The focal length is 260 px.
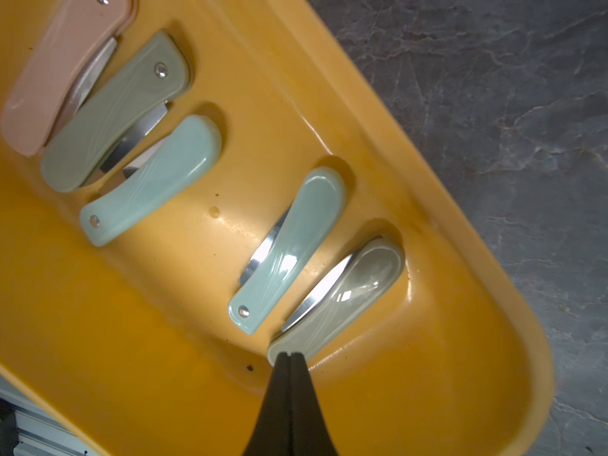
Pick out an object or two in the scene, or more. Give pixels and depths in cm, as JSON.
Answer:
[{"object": "grey-green fruit knife", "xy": [347, 292], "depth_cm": 13.5}, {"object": "pink knife", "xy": [55, 78], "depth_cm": 11.4}]

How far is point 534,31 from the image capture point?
0.336 ft

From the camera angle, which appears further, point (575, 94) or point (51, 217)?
point (51, 217)

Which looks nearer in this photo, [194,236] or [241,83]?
[241,83]

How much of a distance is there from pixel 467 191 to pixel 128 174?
0.560 ft

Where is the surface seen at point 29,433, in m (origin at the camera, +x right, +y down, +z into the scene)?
(-0.254, 0.176, 0.223)

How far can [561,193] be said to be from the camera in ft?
0.400

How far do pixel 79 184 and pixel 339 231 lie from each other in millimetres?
142

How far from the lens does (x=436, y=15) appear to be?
10.2 centimetres

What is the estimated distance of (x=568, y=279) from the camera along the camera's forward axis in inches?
5.28

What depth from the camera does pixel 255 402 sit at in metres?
0.173

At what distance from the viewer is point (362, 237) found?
133 millimetres

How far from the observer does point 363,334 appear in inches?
6.03

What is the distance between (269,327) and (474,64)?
0.513 ft

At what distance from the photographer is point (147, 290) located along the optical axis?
0.510 feet

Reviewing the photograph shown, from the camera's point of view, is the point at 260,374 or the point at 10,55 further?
the point at 260,374

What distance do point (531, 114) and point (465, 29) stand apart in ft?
0.142

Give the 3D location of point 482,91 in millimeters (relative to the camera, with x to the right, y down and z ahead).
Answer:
(73, -53, 110)
